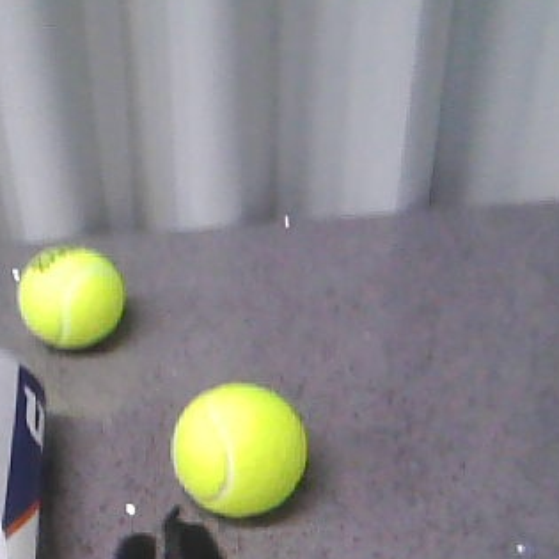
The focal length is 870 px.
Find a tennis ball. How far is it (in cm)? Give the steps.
Pixel: (236, 437)
Edge pixels: (171, 450), (306, 450)
Apparent size = 306 − 171 = 135 px
Actual size ≈ 6.7 cm
Distance = focal length × actual size ÷ apparent size = 870 × 6.7 ÷ 135 = 43.2 cm
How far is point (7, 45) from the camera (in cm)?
61.5
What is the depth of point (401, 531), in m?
0.44
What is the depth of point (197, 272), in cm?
64.6
